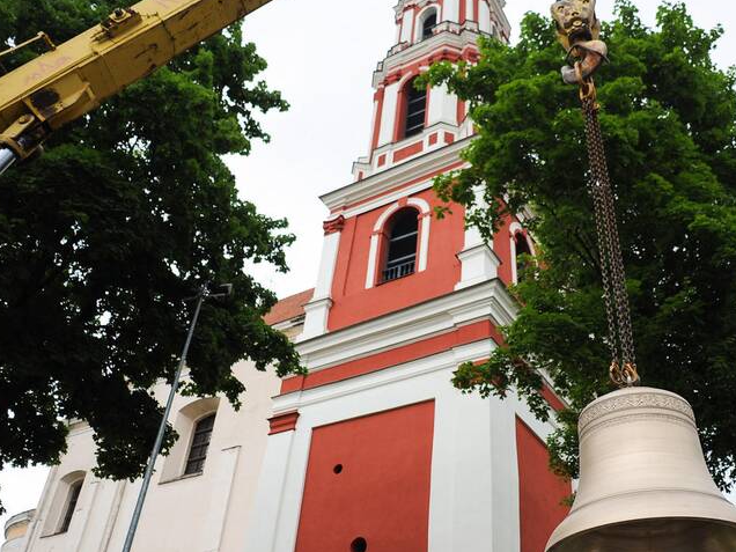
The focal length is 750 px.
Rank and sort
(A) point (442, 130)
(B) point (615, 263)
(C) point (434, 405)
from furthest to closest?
(A) point (442, 130)
(C) point (434, 405)
(B) point (615, 263)

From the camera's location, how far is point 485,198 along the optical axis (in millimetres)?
10807

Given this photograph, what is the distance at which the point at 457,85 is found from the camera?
11.5m

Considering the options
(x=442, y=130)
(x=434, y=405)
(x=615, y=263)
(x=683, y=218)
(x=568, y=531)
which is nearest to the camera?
(x=568, y=531)

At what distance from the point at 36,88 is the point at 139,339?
227 inches

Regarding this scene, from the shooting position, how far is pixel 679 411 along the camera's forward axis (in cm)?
396

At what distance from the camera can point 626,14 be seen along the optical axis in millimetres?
11261

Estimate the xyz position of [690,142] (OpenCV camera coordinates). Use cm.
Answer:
(408, -168, 926)

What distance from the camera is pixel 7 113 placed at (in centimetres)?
655

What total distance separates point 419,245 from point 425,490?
616cm

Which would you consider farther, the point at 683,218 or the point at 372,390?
the point at 372,390

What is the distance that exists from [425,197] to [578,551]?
14955mm

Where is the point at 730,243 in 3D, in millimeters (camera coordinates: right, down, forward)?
(4050, -364, 8113)

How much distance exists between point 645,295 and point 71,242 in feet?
24.8

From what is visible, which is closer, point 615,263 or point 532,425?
point 615,263

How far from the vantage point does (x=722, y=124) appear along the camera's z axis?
1043cm

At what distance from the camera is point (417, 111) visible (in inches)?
868

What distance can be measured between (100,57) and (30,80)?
0.63 m

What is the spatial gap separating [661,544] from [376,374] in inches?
463

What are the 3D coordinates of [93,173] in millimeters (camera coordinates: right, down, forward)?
(-3424, -1286, 9811)

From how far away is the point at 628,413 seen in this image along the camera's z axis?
3.91 meters

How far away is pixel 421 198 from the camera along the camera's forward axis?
60.5 feet
